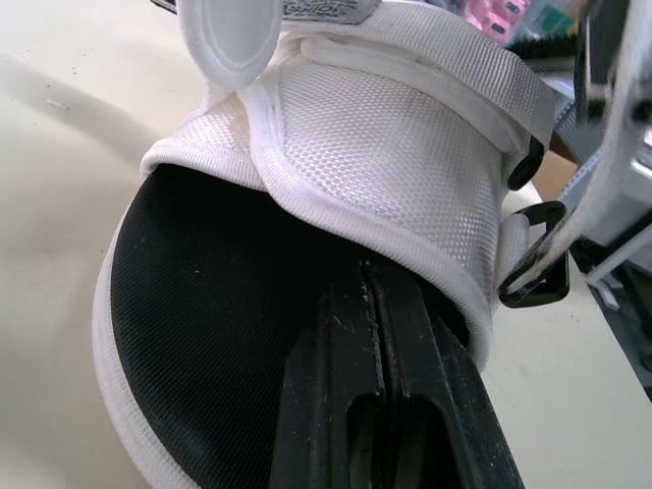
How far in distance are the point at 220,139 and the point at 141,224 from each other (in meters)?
0.034

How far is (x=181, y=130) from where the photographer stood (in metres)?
0.098

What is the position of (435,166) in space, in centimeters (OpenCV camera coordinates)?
(2.5, -1.8, 9.5)

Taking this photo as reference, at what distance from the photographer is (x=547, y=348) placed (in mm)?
160

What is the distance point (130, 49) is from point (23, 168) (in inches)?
3.83

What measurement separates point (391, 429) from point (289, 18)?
0.309 feet

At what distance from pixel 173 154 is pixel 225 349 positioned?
47mm

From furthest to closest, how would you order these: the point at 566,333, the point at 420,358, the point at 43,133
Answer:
the point at 566,333 → the point at 43,133 → the point at 420,358

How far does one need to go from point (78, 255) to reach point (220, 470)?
0.199 feet

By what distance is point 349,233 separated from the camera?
0.085 m

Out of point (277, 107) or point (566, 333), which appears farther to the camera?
point (566, 333)

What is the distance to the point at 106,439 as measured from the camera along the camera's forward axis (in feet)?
0.239

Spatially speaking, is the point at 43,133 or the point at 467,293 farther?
the point at 43,133

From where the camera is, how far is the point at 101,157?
0.125 metres

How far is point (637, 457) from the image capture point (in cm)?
13.8

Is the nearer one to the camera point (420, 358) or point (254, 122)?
point (420, 358)

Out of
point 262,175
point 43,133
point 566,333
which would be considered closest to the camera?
point 262,175

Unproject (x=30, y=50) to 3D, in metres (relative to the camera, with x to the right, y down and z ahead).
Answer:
(-0.114, -0.074, 0.153)

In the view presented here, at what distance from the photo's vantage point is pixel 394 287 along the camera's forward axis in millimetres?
70

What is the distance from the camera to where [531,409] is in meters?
0.132

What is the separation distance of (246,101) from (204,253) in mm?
39

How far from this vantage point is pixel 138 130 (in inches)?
5.60

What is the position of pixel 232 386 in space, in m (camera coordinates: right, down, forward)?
(-0.020, 0.030, 0.083)
